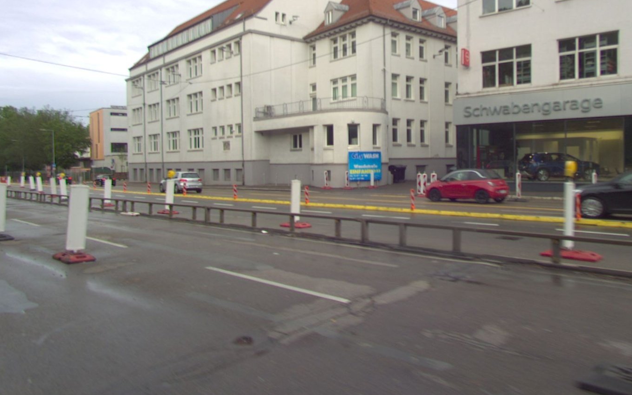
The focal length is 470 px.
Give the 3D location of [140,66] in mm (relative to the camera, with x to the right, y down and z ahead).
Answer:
(-23214, -16873, 62078)

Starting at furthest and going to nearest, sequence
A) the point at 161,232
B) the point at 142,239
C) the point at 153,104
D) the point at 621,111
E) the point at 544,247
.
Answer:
1. the point at 153,104
2. the point at 621,111
3. the point at 161,232
4. the point at 142,239
5. the point at 544,247

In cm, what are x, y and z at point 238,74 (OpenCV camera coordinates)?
(-709, -1098, 4263)

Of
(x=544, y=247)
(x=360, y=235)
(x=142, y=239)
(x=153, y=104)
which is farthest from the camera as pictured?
(x=153, y=104)

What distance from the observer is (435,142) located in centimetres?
4280

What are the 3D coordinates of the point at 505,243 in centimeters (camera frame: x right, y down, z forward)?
(372, 88, 902)

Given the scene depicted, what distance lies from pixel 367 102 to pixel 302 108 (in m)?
8.51

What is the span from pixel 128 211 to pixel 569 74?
23184 mm

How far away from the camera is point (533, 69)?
80.8ft

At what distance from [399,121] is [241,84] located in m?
14.6

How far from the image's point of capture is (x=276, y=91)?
140 ft

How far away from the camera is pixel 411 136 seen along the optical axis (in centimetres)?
4128

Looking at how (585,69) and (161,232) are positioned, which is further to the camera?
(585,69)

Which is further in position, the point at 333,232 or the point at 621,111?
the point at 621,111

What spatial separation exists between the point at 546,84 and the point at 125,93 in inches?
2260

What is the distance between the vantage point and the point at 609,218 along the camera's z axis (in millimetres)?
11092

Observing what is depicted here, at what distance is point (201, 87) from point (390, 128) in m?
21.0

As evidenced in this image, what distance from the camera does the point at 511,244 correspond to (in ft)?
29.4

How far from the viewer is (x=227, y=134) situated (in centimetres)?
4495

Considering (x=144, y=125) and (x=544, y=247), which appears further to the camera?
(x=144, y=125)

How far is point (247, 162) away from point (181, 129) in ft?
46.7

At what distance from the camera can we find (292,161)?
132 feet

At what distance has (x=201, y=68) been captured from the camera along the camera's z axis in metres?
48.0
